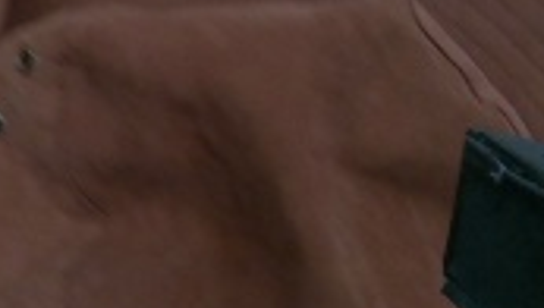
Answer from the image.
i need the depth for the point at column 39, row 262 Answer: 22.3 cm.
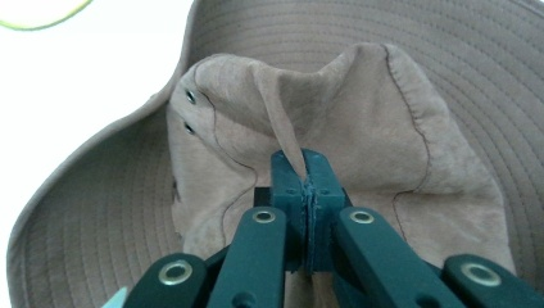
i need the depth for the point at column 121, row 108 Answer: 23.7 cm.
